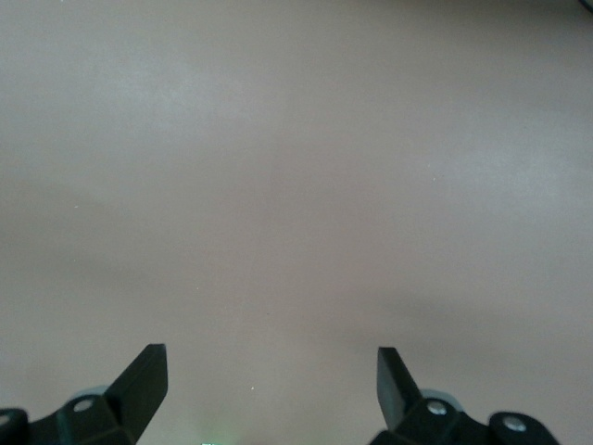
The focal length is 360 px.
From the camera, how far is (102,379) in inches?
25.21

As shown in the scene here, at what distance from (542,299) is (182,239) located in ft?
2.042

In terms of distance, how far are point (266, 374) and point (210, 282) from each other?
0.191m

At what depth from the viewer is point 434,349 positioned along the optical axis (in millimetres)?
622

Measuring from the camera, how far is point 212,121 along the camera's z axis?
1.900ft

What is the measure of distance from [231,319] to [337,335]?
0.613ft

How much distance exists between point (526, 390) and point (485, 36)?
0.602m

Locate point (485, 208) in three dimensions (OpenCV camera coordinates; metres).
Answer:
(0.308, -0.026, 0.590)

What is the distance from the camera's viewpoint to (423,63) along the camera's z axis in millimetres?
561

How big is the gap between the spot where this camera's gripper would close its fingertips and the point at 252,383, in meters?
0.528

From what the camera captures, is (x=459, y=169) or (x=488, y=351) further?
(x=488, y=351)

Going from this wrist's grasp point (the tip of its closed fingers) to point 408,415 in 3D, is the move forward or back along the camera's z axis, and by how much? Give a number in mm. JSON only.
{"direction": "back", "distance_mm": 52}

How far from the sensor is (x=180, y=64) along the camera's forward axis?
1.862 ft

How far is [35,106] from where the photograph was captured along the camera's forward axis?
579mm

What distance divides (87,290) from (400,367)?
0.638m

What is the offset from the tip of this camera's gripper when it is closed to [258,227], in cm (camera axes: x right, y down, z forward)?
(-5.6, -5.4, 43.7)

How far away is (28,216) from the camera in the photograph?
603mm

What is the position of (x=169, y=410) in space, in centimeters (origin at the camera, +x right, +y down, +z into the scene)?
(-23.6, 33.9, 64.7)

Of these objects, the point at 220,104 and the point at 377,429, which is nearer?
the point at 220,104

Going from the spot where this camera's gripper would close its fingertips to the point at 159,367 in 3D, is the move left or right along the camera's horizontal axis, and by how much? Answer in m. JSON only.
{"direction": "left", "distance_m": 0.048}

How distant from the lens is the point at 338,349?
2.051 feet

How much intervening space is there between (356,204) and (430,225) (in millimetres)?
129

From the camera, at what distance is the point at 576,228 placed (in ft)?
1.938

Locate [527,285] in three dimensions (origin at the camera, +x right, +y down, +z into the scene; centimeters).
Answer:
(38.9, 10.4, 60.4)

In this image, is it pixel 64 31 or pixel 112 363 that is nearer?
pixel 64 31
